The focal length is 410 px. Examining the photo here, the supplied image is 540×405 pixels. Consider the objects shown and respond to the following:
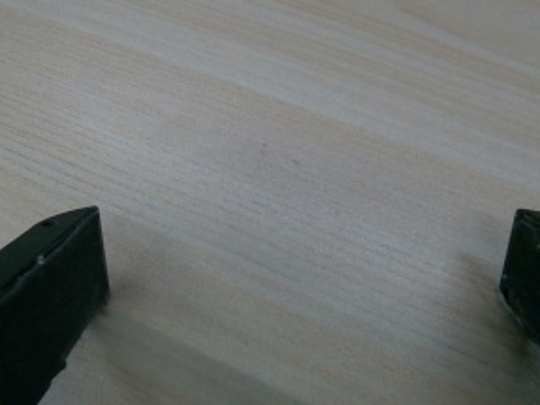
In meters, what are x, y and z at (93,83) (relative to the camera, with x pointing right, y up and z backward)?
(-0.056, 0.038, -0.129)

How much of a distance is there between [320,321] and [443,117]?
73 mm

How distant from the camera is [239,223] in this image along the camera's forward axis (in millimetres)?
110

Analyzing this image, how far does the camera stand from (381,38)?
0.459 feet

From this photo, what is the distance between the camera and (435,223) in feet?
0.36

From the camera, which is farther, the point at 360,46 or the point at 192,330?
the point at 360,46

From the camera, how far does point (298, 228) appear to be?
110 mm

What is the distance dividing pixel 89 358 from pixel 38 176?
0.176 ft

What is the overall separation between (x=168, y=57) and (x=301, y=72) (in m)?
0.04

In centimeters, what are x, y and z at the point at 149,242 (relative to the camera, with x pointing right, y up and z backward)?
(-3.2, -1.0, -10.8)

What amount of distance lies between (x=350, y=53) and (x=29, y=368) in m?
0.12

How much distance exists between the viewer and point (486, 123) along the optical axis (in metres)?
0.12

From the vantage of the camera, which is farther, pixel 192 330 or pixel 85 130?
pixel 85 130

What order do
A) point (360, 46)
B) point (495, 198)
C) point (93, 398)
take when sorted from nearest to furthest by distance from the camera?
point (93, 398) → point (495, 198) → point (360, 46)

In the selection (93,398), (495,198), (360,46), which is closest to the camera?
(93,398)

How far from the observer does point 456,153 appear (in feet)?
0.40

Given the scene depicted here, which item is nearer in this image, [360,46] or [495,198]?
[495,198]

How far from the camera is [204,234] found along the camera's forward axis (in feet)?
0.36

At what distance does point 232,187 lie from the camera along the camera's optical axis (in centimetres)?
11.5

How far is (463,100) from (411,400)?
9.0 cm

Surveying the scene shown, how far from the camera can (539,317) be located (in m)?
0.08

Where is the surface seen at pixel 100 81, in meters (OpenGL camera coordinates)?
(-0.054, 0.039, -0.130)

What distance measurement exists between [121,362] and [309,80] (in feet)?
0.32
